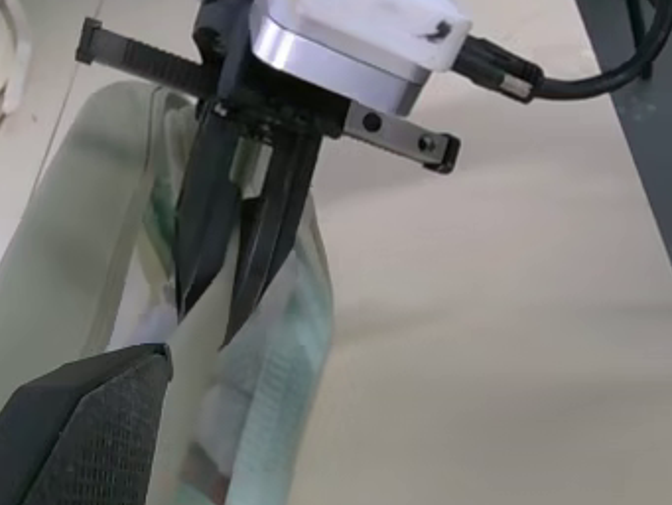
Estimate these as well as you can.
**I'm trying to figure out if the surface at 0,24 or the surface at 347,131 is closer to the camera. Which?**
The surface at 347,131.

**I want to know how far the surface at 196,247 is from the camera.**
0.241 m.

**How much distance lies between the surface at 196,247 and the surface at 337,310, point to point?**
0.166 m.

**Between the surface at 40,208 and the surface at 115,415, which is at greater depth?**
The surface at 40,208.

